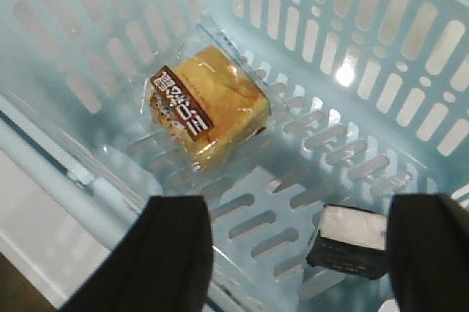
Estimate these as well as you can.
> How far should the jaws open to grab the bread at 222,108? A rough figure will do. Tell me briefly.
Probably around 74 mm.
